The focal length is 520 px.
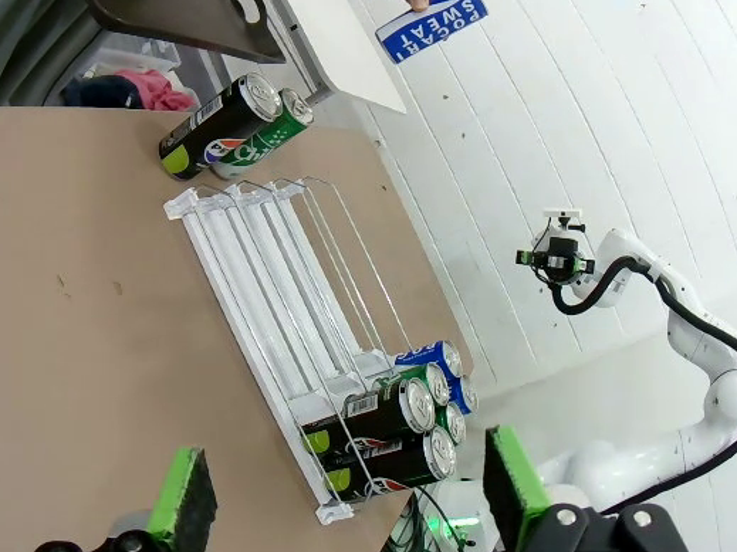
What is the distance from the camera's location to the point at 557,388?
2054 mm

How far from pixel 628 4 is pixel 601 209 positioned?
84.9 centimetres

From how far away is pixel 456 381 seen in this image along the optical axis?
61.7cm

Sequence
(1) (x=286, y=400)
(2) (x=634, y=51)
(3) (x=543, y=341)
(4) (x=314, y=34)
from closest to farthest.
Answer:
(1) (x=286, y=400)
(4) (x=314, y=34)
(2) (x=634, y=51)
(3) (x=543, y=341)

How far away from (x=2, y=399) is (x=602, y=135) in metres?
2.032

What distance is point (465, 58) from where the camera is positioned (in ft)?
6.355

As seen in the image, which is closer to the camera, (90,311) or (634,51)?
(90,311)

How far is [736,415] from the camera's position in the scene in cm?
71.2

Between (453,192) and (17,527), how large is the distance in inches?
78.14

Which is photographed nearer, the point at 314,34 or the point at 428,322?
the point at 428,322

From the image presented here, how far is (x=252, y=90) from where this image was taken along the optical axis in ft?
1.523

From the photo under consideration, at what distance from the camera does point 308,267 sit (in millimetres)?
678

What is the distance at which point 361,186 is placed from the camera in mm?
964

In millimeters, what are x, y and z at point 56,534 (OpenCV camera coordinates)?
(-212, 175, 272)

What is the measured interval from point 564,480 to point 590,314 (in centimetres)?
117.2

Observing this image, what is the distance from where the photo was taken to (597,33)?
173.3cm

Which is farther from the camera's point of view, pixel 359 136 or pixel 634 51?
pixel 634 51

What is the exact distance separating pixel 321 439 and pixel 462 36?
6.122 ft

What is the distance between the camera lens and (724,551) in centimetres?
181.5

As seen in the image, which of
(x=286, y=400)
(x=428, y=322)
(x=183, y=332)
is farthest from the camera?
(x=428, y=322)

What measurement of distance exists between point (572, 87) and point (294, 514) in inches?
73.95

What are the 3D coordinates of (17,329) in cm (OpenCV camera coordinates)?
(-25.3, 3.7, 31.0)

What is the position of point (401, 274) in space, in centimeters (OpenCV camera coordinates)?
(6.1, -0.3, 96.3)
